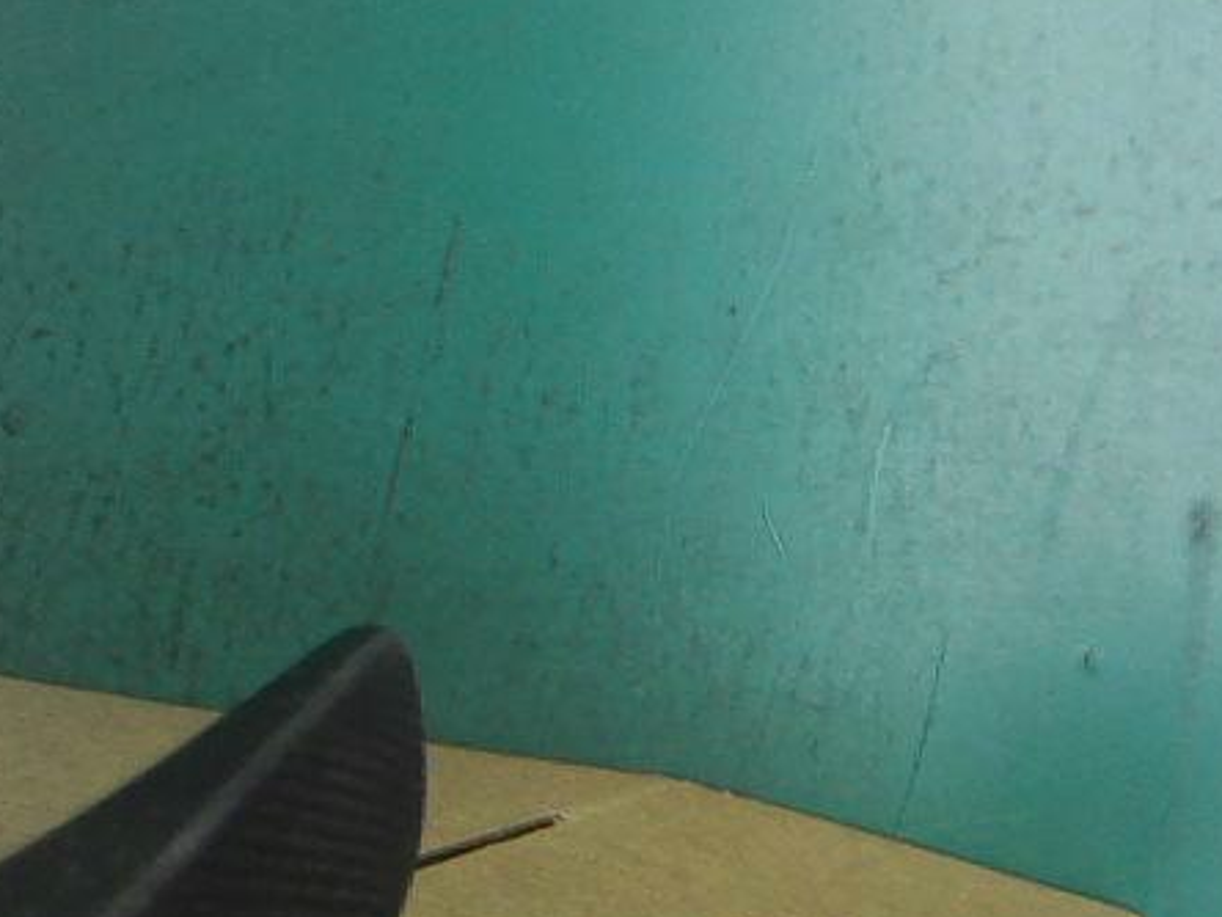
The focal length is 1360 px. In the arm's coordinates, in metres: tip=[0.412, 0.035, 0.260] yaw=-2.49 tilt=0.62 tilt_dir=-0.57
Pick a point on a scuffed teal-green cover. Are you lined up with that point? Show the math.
Scuffed teal-green cover: at (1041, 177)
Going straight down, the gripper lands at: (1011, 692)
Offset right in the picture ≈ 0.009 m
Offset up in the picture ≈ 0.117 m
Picture right, in the arm's axes = (cos(yaw), sin(yaw)) = (cos(-2.49), sin(-2.49)) = (-0.795, -0.606)
Picture up, in the arm's axes = (-sin(yaw), cos(yaw)) = (0.606, -0.795)
Move = offset right × picture right + offset up × picture up = 0.009 × (-0.795, -0.606) + 0.117 × (0.606, -0.795) = (0.064, -0.098) m
Target = tip + move = (0.412, 0.035) + (0.064, -0.098) = (0.476, -0.063) m
Distance to move = √(0.064² + (-0.098)²) = 0.117 m
Lined up (within 0.02 m)? 0.117 ≥ 0.02, so no
